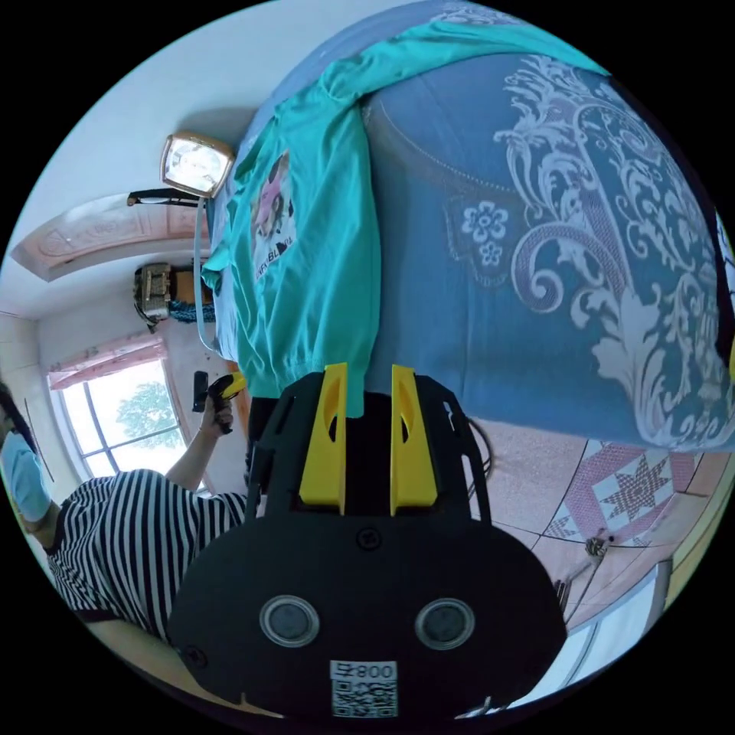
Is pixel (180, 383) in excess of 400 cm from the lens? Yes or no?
no

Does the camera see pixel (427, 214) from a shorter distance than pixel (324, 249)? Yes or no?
yes

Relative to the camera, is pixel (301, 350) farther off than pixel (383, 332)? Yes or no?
yes

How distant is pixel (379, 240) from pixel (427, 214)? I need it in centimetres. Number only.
7

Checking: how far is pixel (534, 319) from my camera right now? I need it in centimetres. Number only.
14

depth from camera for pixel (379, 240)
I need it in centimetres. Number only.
23

